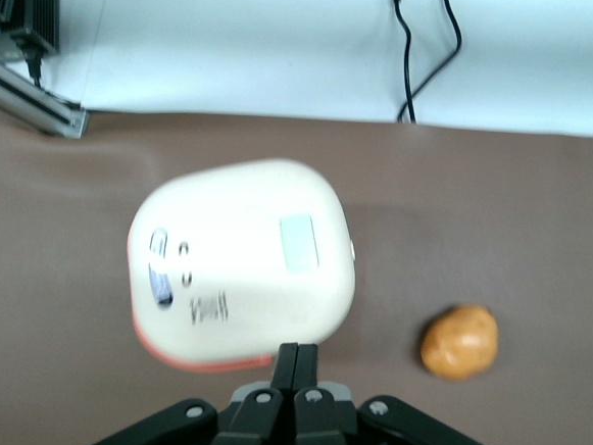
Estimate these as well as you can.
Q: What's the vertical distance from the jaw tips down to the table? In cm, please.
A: 33.4 cm.
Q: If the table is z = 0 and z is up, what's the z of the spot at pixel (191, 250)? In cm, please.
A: 18.7 cm.
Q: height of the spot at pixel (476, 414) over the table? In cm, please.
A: 0.0 cm.
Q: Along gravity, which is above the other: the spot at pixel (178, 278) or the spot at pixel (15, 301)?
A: The spot at pixel (178, 278).
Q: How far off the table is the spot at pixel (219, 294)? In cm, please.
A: 17.7 cm.
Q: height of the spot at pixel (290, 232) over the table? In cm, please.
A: 18.3 cm.
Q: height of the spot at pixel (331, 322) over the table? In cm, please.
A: 15.2 cm.
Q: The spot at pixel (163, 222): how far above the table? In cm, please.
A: 18.9 cm.
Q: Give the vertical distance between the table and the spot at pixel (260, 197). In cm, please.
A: 18.6 cm.
